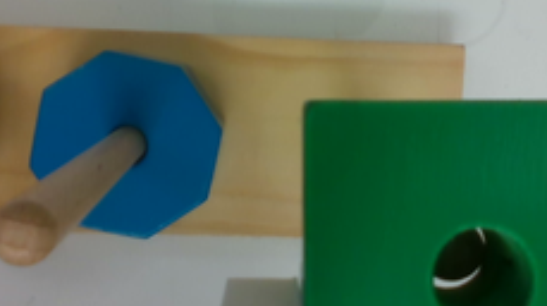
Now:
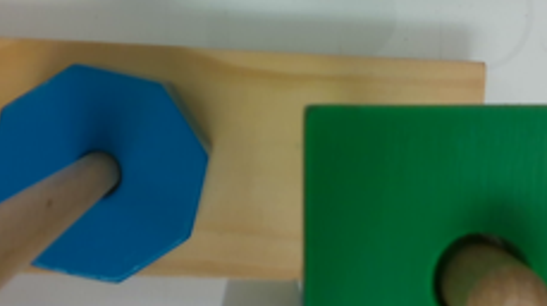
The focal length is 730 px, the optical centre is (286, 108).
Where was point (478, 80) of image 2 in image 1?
[458, 61]
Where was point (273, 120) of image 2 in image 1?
[277, 98]
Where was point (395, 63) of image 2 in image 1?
[385, 46]
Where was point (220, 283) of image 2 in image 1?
[232, 241]
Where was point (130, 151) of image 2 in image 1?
[154, 126]
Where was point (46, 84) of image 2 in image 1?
[82, 69]
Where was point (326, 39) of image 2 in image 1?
[323, 25]
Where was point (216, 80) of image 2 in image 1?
[227, 63]
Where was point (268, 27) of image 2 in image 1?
[272, 15]
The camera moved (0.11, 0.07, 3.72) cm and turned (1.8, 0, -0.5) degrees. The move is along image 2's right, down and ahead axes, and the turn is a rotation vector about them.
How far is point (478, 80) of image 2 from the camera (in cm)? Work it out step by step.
Same point in image 1: (458, 61)
Lens distortion: small
With the camera's turn undone = (458, 61) rotated by (-1.8, 0, 0.5) degrees = (458, 85)
Parallax in x = 458 - 478 = -20 px
Pixels from centre = 458 - 286 = 172 px
Depth = (focal length × move right - pixels from centre × move ahead) / parallax = (730 × 0.11 - 172 × 3.72) / (-20) = (80.3 - 639.84) / (-20) = -559.54 / (-20) = 28.0 cm
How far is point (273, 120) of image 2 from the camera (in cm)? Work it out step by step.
Same point in image 1: (277, 98)
Lens distortion: small
With the camera's turn undone = (277, 98) rotated by (-1.8, 0, 0.5) degrees = (277, 121)
Parallax in x = 277 - 273 = 4 px, too small to triangulate
Estimated depth ≈ 27.1 cm
